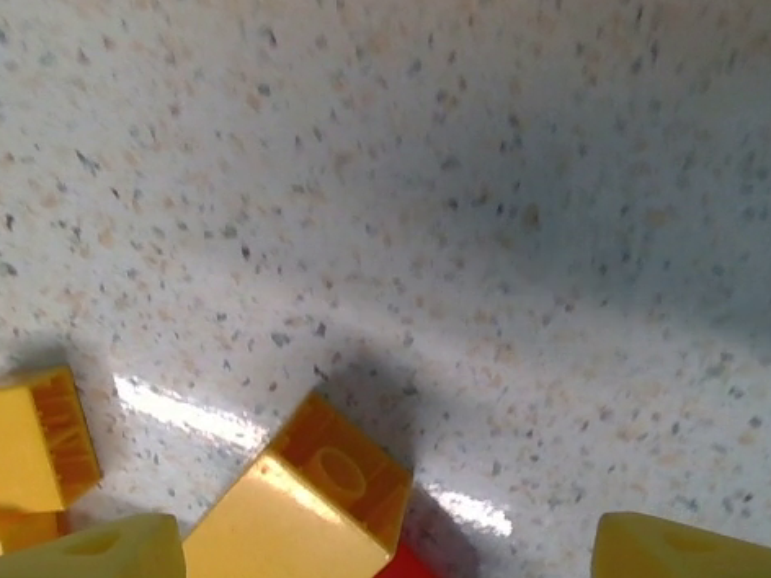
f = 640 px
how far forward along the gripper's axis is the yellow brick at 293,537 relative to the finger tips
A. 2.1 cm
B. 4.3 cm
A.

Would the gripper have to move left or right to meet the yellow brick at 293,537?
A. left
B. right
A.

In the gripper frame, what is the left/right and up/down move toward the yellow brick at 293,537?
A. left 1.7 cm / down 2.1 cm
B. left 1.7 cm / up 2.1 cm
A.

